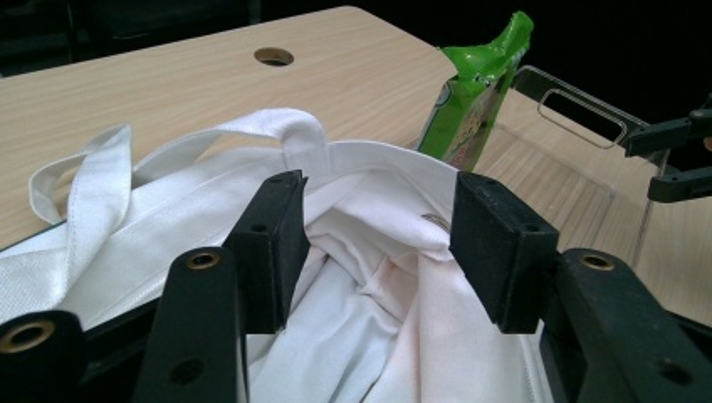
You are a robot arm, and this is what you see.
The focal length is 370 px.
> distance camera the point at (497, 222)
0.084 m
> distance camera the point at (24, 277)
0.118 m
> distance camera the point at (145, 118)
0.335 m
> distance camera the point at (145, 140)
0.317 m
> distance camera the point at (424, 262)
0.211 m
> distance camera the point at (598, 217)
0.365 m
